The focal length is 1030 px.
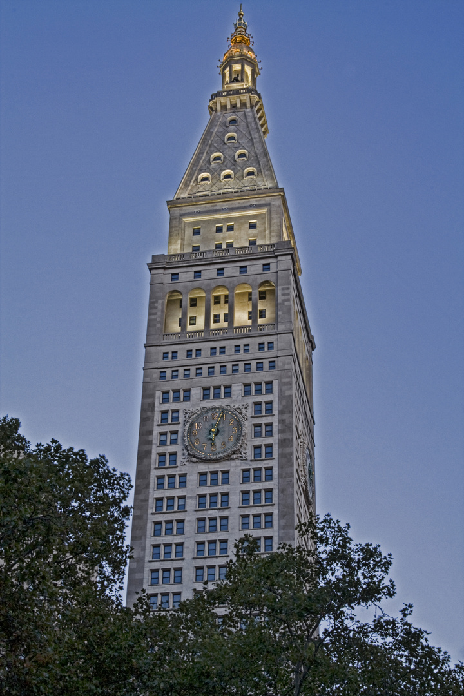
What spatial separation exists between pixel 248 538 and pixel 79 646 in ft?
40.9

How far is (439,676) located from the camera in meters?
46.6

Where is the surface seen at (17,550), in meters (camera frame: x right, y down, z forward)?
(-8.36, 7.88, 39.88)

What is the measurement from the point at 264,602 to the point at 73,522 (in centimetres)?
993

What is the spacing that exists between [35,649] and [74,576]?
23.9 feet

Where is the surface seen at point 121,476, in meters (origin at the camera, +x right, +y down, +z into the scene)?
(-5.34, 6.21, 49.53)

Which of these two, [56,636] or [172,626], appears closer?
[56,636]

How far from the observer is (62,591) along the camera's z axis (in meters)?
47.2

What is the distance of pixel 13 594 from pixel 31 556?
1.72 metres

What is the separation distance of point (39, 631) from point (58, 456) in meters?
10.2

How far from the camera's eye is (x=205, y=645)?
46750 millimetres

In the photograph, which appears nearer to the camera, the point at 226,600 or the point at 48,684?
the point at 48,684

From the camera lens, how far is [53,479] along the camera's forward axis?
43031 mm

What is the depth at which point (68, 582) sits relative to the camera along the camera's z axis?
45.9 meters

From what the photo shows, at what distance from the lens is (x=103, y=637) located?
150ft

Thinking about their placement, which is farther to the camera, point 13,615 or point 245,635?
point 245,635

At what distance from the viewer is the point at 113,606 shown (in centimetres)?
4991

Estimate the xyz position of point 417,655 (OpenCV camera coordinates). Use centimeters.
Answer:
(841, 1396, 4653)

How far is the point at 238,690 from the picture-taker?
150ft

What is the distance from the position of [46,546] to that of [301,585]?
1360 centimetres

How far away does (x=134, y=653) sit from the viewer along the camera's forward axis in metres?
45.8
